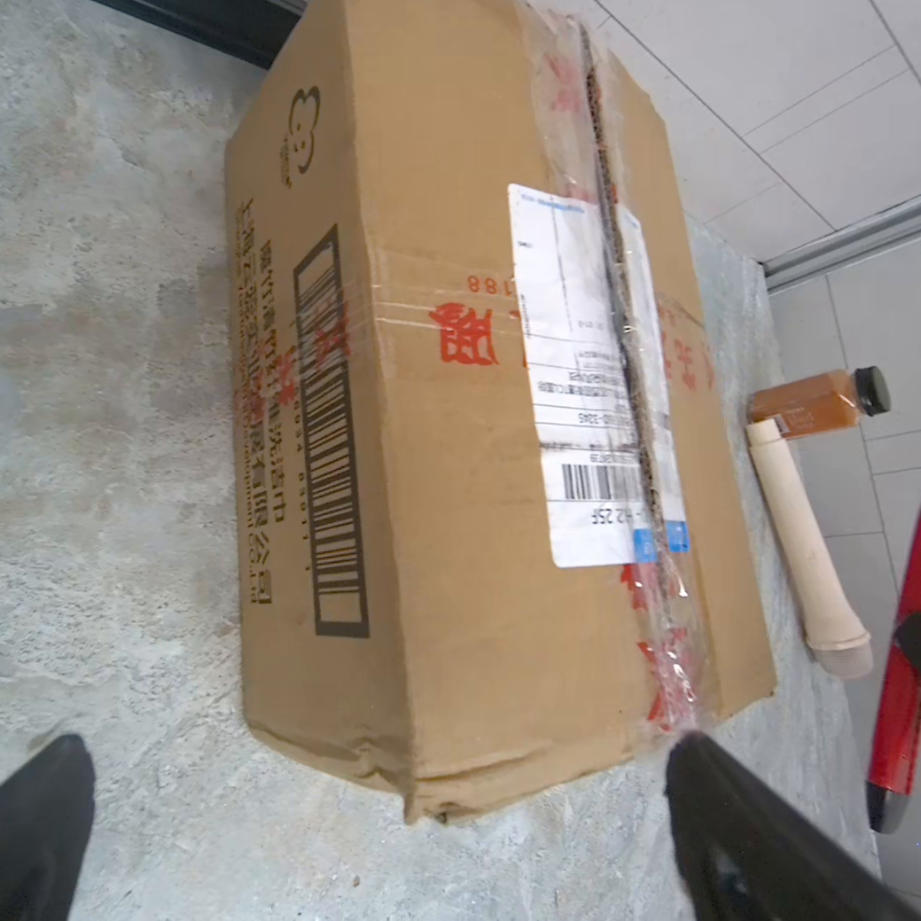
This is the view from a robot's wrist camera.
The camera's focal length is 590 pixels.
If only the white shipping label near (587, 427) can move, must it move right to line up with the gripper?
no
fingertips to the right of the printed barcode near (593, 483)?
no
